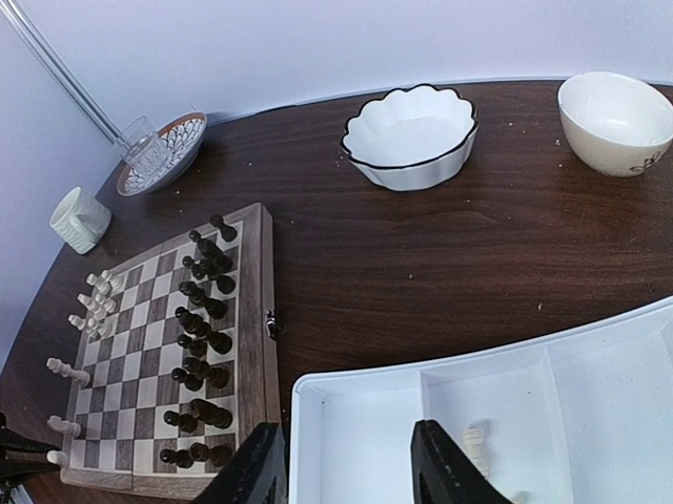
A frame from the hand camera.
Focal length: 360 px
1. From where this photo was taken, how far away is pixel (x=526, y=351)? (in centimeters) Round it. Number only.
19
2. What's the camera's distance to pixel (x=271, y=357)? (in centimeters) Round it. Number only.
28
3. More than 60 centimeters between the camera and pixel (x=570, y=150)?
no
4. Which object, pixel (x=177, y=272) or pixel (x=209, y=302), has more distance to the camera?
pixel (x=177, y=272)
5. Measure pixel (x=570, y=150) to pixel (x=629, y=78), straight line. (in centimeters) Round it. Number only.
10
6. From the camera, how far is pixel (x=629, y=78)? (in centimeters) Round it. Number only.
24
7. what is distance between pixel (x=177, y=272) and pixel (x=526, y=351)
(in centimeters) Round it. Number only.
34
